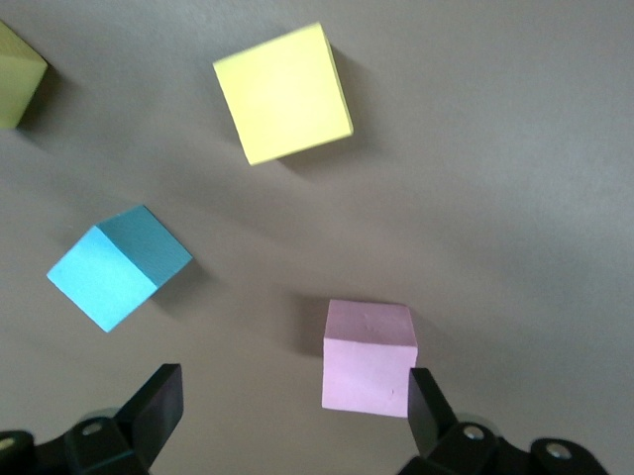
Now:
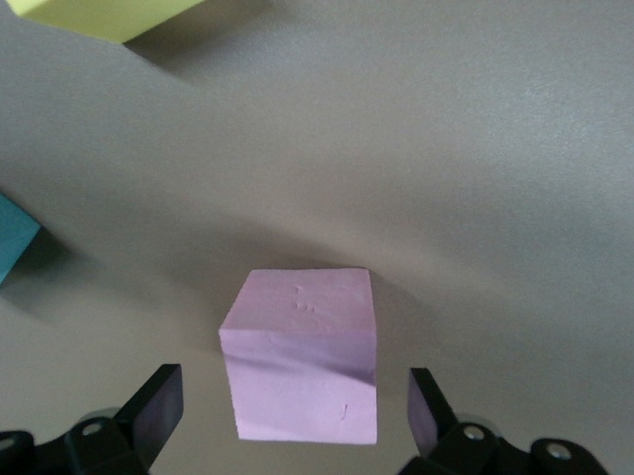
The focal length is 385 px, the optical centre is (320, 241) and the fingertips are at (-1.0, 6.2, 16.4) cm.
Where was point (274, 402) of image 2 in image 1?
[349, 385]
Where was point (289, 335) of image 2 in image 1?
[364, 345]
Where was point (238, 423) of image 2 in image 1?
[323, 397]
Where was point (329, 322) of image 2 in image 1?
[388, 339]
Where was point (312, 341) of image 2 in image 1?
[378, 350]
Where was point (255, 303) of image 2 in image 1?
[340, 323]
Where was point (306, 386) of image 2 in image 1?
[370, 376]
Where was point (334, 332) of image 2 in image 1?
[392, 345]
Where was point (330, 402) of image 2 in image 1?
[383, 387]
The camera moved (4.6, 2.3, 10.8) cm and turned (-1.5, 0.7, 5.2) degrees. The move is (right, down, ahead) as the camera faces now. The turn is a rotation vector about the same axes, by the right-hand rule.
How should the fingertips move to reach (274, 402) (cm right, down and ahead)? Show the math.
In image 1: (349, 385)
Lens distortion: small
With the camera's turn undone = (349, 385) rotated by (1.5, -0.7, -5.2) degrees = (356, 371)
Disparity in x = 356 - 274 = 82 px
Pixels from centre = 356 - 320 = 36 px
Depth = (focal length · move right - pixels from centre · move ahead) / disparity = (385 · 4.6 - 36 · 10.8) / 82 = (1771 - 388.8) / 82 = 1382.2 / 82 = 16.9 cm
Right of the camera = (x - centre x) · depth / focal length = (274 - 320) · 16.9 / 385 = -2.0 cm
Down from the camera = (y - centre y) · depth / focal length = (402 - 241) · 16.9 / 385 = 7.1 cm
Offset = (right, down, depth) - fingertips = (-2.0, 7.1, 16.9) - (-1.0, 6.2, 16.4) = (-1.0, 0.9, 0.5) cm
Would the fingertips close on that exact spot? yes
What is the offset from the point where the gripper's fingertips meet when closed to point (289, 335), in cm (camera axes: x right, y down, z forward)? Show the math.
In image 1: (364, 345)
Lens distortion: small
With the camera's turn undone = (364, 345) rotated by (1.5, -0.7, -5.2) degrees = (368, 330)
Disparity in x = 368 - 289 = 79 px
Pixels from centre = 368 - 320 = 48 px
Depth = (focal length · move right - pixels from centre · move ahead) / disparity = (385 · 4.6 - 48 · 10.8) / 79 = (1771 - 518.4) / 79 = 1252.6 / 79 = 15.9 cm
Right of the camera = (x - centre x) · depth / focal length = (289 - 320) · 15.9 / 385 = -1.3 cm
Down from the camera = (y - centre y) · depth / focal length = (335 - 241) · 15.9 / 385 = 3.9 cm
Offset = (right, down, depth) - fingertips = (-1.3, 3.9, 15.9) - (-1.0, 6.2, 16.4) = (-0.3, -2.3, -0.5) cm
Would the fingertips close on that exact spot? no
